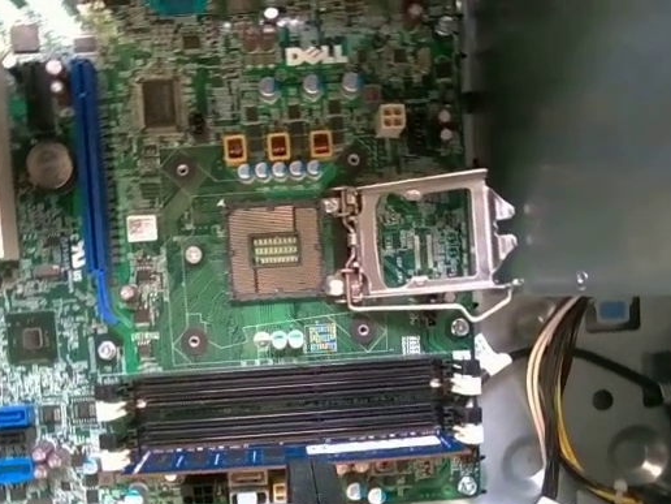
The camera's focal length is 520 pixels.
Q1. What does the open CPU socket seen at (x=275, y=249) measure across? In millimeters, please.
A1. around 40 mm

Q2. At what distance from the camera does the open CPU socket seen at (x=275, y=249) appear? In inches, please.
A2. around 8.8 in

